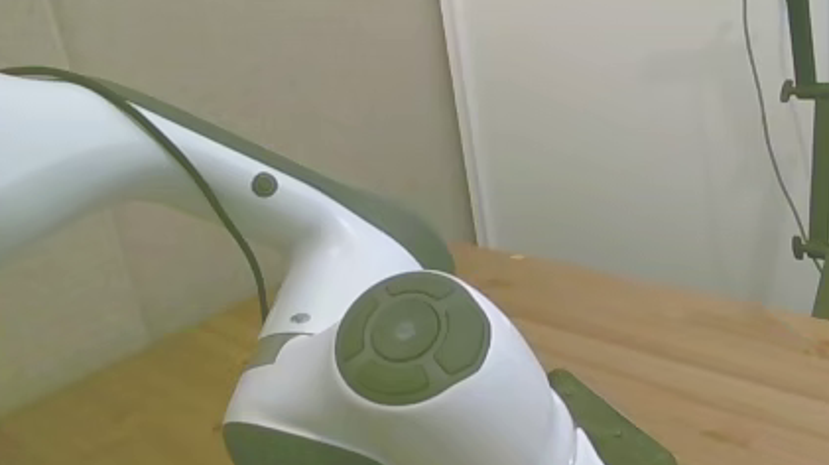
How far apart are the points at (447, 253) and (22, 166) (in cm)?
23.6
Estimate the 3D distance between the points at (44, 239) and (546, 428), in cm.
25.8
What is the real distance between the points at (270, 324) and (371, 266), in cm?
6.3
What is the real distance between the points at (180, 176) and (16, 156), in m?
0.087
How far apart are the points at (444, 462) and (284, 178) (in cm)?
18.2
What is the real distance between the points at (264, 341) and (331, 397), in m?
0.080
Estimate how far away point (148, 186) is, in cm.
40.6
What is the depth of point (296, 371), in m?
0.381
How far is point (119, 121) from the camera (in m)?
0.381
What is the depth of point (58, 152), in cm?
34.8
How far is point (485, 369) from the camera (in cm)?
34.4
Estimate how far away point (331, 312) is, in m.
0.419
